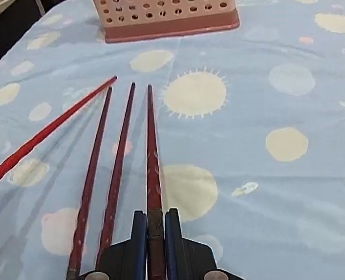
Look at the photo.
Is point (255,245) nearer the camera than point (185,186), or is it the reverse?
Point (255,245).

In three-dimensional space, how far apart are point (300,171) and point (242,20) (m)? Roughly is fine.
About 0.24m.

how about point (242,100), is it farther than 0.1m from the camera
Yes.

Figure out whether point (283,180) or point (95,41) is nearer the camera.
Point (283,180).

how far away is point (242,20) from the camera in this shot
[m] Roughly is fine.
About 0.38m.

I want to know how far point (300,171) is from the camera. [m] Roughly is fine.
About 0.22m.

Estimate, in the real 3D scene, the distance from point (95,41) to point (242,100). [m] Roughly is fine.
About 0.25m.

